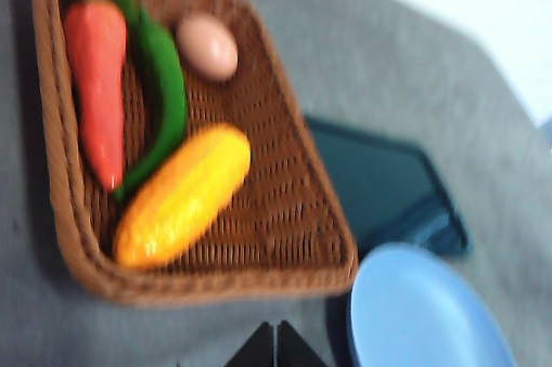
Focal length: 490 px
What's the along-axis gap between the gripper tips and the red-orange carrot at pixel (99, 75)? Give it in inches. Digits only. 8.9
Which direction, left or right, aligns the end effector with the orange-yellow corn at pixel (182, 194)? left
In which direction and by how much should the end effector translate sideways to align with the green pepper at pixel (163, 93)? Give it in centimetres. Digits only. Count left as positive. 8.2
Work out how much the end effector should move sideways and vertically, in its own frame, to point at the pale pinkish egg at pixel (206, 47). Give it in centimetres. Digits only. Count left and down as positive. 5.9, -6.0
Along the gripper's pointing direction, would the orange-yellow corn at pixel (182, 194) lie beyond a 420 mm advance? no
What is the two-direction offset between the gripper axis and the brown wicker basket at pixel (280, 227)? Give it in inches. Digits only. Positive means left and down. -0.1, 2.6
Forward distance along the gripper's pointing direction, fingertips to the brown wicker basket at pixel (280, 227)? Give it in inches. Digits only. 9.5
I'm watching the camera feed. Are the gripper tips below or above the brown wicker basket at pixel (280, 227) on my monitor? below
